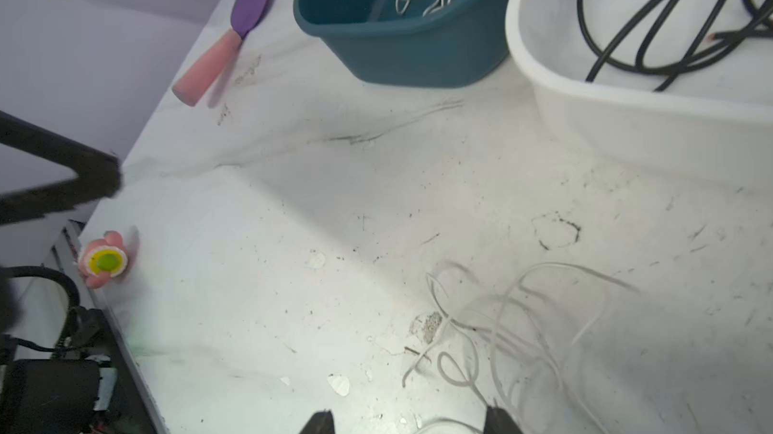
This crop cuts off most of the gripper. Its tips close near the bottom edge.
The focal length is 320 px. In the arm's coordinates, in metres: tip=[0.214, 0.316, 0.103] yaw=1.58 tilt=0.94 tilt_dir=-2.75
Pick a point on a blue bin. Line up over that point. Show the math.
Blue bin: at (444, 49)
Spot straight below the gripper: (477, 404)
Gap right in the image ≈ 0.010 m (measured in the arm's xy plane; from this camera angle, the point appears left of the landing spot)
Gap up in the image ≈ 0.178 m
Image right, in the arm's axes = (cos(yaw), sin(yaw)) = (cos(1.58), sin(1.58)) = (-0.009, 1.000)
Image up, in the arm's axes = (-sin(yaw), cos(yaw)) = (-1.000, -0.009)
Move = gap right · image right + gap up · image up = 0.010 · (-0.009, 1.000) + 0.178 · (-1.000, -0.009) = (-0.178, 0.008) m
Goal = tip + move = (0.214, 0.316) + (-0.178, 0.008) = (0.036, 0.324) m
Distance to move = √((-0.178)² + 0.008²) = 0.178 m
Lined up before the move (within 0.02 m)? 0.178 ≥ 0.02, so no
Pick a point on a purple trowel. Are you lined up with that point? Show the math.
Purple trowel: at (192, 84)
Spot straight below the gripper: (477, 404)
Gap right in the image ≈ -0.281 m
Gap up in the image ≈ 0.296 m
Image right, in the arm's axes = (cos(yaw), sin(yaw)) = (cos(1.58), sin(1.58)) = (-0.009, 1.000)
Image up, in the arm's axes = (-sin(yaw), cos(yaw)) = (-1.000, -0.009)
Move = gap right · image right + gap up · image up = -0.281 · (-0.009, 1.000) + 0.296 · (-1.000, -0.009) = (-0.293, -0.284) m
Goal = tip + move = (0.214, 0.316) + (-0.293, -0.284) = (-0.079, 0.032) m
Distance to move = √((-0.293)² + (-0.284)²) = 0.408 m
Lined up (within 0.02 m)? 0.408 ≥ 0.02, so no
